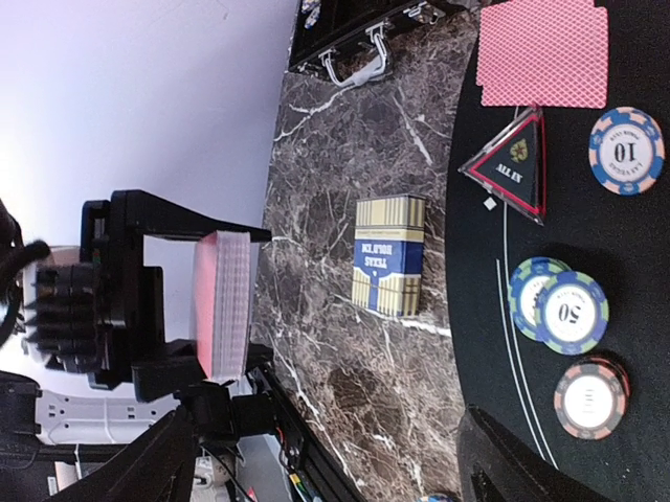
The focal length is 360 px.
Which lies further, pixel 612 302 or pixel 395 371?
pixel 395 371

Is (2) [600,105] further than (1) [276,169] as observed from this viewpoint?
No

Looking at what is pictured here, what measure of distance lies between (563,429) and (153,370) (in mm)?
219

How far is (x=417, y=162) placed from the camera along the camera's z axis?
0.271 m

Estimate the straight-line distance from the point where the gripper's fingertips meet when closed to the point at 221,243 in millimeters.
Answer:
85

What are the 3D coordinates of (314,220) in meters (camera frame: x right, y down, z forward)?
(-0.013, -0.037, 0.423)

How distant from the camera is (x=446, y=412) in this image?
229 millimetres

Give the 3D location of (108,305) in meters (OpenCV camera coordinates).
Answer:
(-0.108, 0.027, 0.155)

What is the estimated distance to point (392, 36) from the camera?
11.16 inches

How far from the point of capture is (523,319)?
16.5cm

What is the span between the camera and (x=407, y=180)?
0.919 ft

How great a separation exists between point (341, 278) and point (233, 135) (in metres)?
0.359

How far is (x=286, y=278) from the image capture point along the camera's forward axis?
0.488 metres

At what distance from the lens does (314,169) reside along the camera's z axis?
0.428m

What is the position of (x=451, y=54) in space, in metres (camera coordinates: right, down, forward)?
(0.096, -0.150, 0.234)

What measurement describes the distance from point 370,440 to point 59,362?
0.945ft

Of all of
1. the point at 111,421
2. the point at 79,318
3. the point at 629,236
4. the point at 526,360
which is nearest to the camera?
the point at 79,318

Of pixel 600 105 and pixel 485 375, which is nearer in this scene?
pixel 600 105

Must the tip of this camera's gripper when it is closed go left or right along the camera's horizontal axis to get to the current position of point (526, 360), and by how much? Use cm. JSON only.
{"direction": "right", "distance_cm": 11.4}

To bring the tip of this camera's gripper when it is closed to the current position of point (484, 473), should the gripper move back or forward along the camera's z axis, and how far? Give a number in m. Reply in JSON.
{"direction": "back", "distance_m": 0.017}

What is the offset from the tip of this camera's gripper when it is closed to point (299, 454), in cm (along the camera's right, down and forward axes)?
(-3.3, 20.9, 31.7)

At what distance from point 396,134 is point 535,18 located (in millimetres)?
154

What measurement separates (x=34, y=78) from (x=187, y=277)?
1.461 feet

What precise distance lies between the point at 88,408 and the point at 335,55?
0.504 m

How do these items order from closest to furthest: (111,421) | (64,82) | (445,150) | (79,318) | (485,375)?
(79,318) → (485,375) → (445,150) → (111,421) → (64,82)

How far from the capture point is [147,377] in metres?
0.157

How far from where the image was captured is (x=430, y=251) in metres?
0.256
